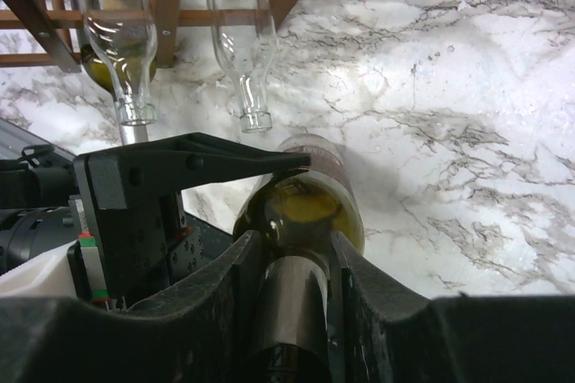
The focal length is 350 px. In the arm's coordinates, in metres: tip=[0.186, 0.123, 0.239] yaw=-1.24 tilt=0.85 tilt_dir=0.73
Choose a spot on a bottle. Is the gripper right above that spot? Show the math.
Bottle: at (300, 205)
Spot straight below the gripper: (318, 226)
Offset right in the image: about -0.012 m
Offset up in the image: about 0.009 m
Image right, in the arm's axes = (cos(yaw), sin(yaw)) = (cos(-1.24), sin(-1.24)) = (0.325, -0.946)
Image up, in the arm's axes = (-sin(yaw), cos(yaw)) = (0.946, 0.325)
Move = offset right * image right + offset up * image up = -0.012 * (0.325, -0.946) + 0.009 * (0.946, 0.325) = (0.005, 0.014) m
New position = tip + move = (0.186, 0.123) + (0.005, 0.014) = (0.191, 0.137) m
Length of the move = sqrt(0.005^2 + 0.014^2) = 0.015 m
Lined up (within 0.02 m)? 0.015 < 0.02, so yes
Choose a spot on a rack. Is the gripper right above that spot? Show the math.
Rack: at (49, 23)
Spot straight below the gripper: (318, 226)
Offset right in the image: about -0.263 m
Offset up in the image: about 0.148 m
Image right, in the arm's axes = (cos(yaw), sin(yaw)) = (cos(-1.24), sin(-1.24)) = (0.325, -0.946)
Image up, in the arm's axes = (-sin(yaw), cos(yaw)) = (0.946, 0.325)
Move = offset right * image right + offset up * image up = -0.263 * (0.325, -0.946) + 0.148 * (0.946, 0.325) = (0.055, 0.297) m
New position = tip + move = (0.186, 0.123) + (0.055, 0.297) = (0.241, 0.420) m
Length of the move = sqrt(0.055^2 + 0.297^2) = 0.302 m
Lined up (within 0.02 m)? 0.302 >= 0.02, so no
